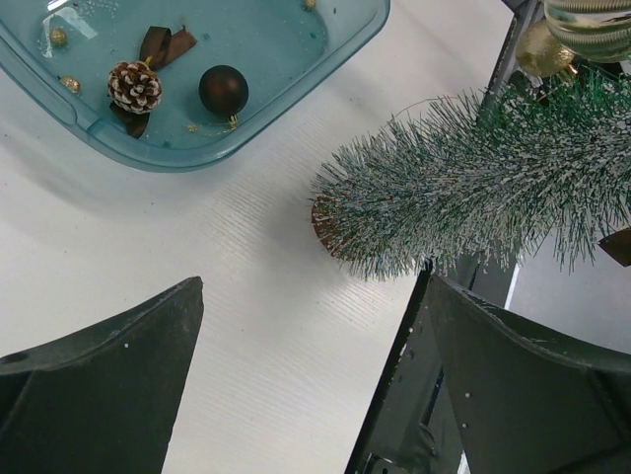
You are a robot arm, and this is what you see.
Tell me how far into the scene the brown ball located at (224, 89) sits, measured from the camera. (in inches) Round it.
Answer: 14 in
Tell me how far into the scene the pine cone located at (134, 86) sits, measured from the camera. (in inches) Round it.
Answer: 13 in
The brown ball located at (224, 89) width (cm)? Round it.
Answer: 5 cm
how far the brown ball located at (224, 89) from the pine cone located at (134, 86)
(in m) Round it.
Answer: 0.08 m
